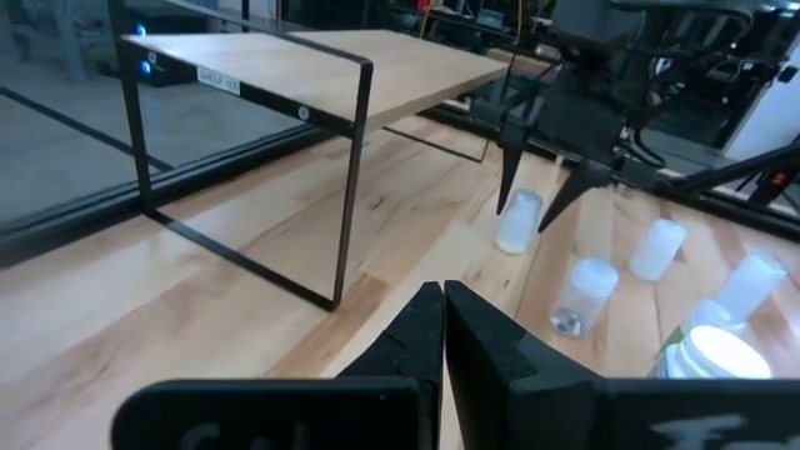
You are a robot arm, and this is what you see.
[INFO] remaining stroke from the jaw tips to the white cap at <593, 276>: 0.18 m
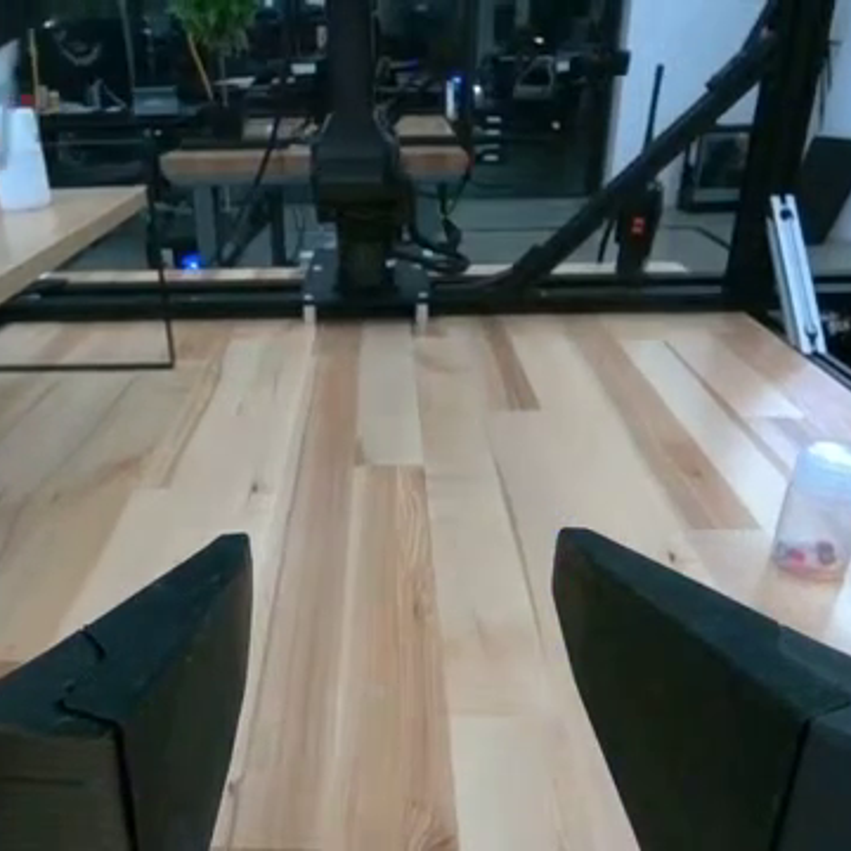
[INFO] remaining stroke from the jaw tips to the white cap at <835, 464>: 0.23 m
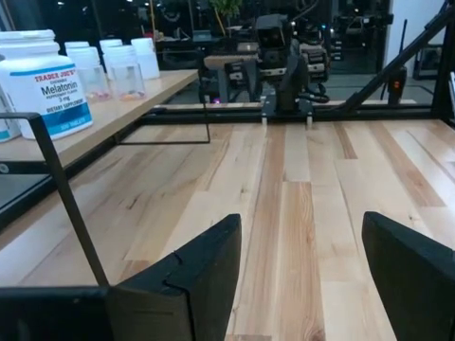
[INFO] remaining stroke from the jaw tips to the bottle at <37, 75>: 0.15 m
